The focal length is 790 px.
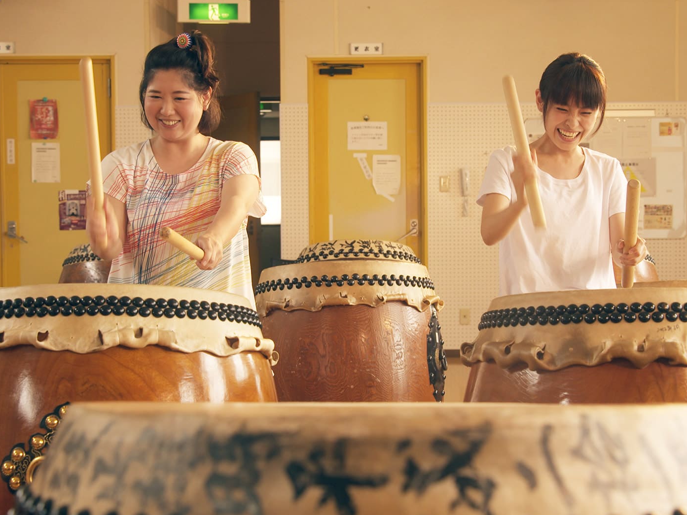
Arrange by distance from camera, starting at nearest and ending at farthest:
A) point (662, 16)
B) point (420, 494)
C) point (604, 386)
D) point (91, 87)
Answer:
point (420, 494), point (604, 386), point (91, 87), point (662, 16)

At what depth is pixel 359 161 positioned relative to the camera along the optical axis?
20.0 feet

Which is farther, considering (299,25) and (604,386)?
(299,25)

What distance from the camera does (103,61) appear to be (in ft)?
19.8

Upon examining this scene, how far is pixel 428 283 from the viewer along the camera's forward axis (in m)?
2.12

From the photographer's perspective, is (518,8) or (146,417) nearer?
(146,417)

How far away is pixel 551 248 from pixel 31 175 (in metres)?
5.21

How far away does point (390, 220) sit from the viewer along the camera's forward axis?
6129mm

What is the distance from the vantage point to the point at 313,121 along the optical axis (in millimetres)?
6115

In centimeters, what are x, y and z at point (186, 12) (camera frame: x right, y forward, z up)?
(-115, 576, 179)

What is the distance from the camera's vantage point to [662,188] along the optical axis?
5.88 m

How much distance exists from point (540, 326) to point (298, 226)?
504 centimetres

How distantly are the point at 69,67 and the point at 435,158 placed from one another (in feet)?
9.44

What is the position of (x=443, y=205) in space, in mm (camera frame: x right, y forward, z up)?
(758, 5987, 394)

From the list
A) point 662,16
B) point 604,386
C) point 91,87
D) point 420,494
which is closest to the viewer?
point 420,494

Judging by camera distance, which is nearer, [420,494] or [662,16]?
[420,494]

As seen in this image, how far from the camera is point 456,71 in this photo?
6.00m

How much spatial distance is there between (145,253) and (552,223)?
0.85 m

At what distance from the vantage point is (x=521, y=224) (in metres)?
1.70

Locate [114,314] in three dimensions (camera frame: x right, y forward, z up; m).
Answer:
(-0.28, 0.97, -0.07)

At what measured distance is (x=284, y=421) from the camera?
35cm

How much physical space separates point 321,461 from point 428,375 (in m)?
1.73

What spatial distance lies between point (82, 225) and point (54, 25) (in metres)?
1.53
